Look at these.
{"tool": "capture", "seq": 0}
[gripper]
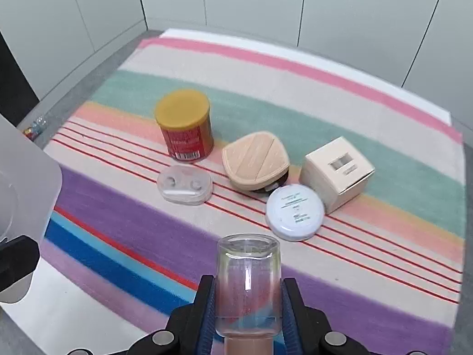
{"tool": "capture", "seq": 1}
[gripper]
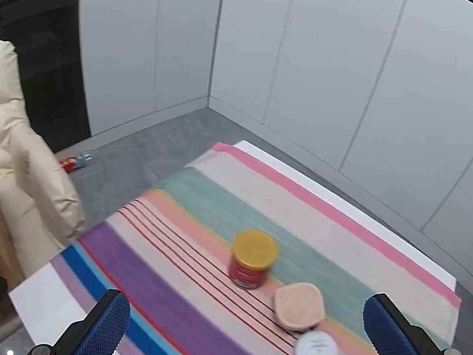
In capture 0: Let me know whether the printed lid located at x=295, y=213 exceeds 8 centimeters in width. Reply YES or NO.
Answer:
NO
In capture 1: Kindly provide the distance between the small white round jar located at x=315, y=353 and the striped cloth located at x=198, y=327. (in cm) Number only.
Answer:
14.6
